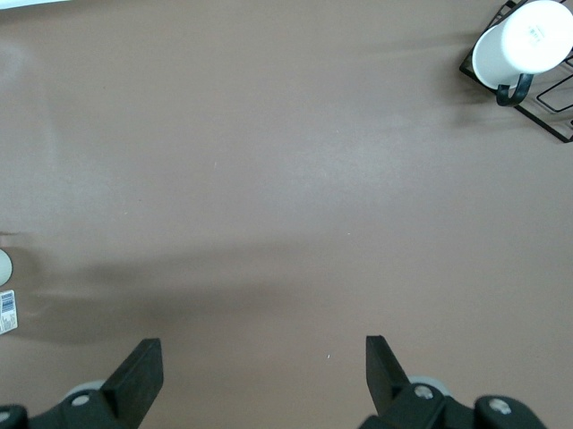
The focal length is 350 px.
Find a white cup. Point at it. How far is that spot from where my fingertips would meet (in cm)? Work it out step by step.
Where the fingertips would meet: pixel (265, 341), depth: about 16.4 cm
White cup: pixel (529, 40), depth: about 43.5 cm
Ahead = object depth - fingertip depth = 43.5 - 16.4 = 27.1 cm
Right of the fingertips: about 31.6 cm
Down from the fingertips: about -28.2 cm
Total distance = sqrt(ahead^2 + right^2 + down^2) = sqrt(27.1^2 + 31.6^2 + (-28.2)^2) = 50.3 cm
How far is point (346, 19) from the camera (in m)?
0.583
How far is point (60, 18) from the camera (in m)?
0.608
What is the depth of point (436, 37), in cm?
57.8
